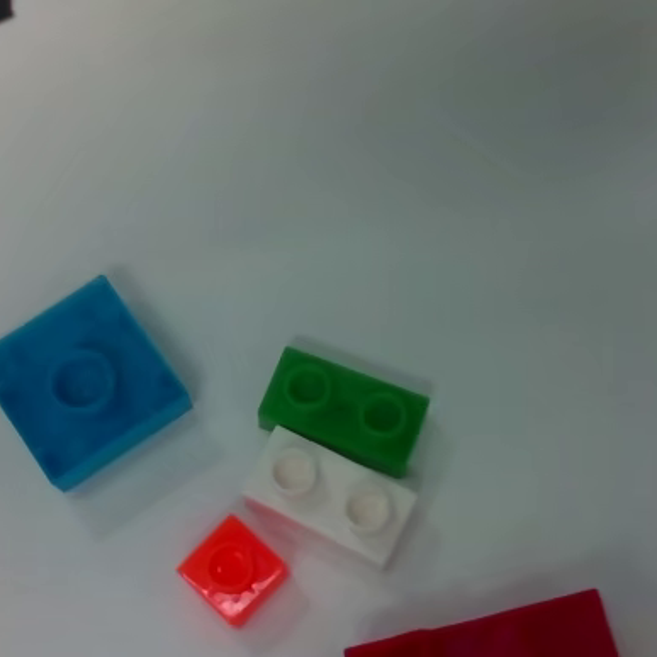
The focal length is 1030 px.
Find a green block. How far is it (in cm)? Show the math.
Position in the image: (357, 415)
Endpoints: (270, 385), (416, 439)
Span in the image = √((416 − 270)² + (439 − 385)²) = 156 px
Physical span ≈ 3.1 cm
Distance from the camera = focal length × physical span / span in the image = 1030 × 3.1 / 156 = 20.5 cm
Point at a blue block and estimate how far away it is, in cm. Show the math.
Position in the image: (82, 382)
Endpoints: (15, 427), (147, 337)
Span in the image = √((147 − 15)² + (427 − 337)²) = 160 px
Physical span ≈ 3.1 cm
Distance from the camera = focal length × physical span / span in the image = 1030 × 3.1 / 160 = 20.0 cm
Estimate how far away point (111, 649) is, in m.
0.20
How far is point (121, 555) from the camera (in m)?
0.20
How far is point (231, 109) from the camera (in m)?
0.23
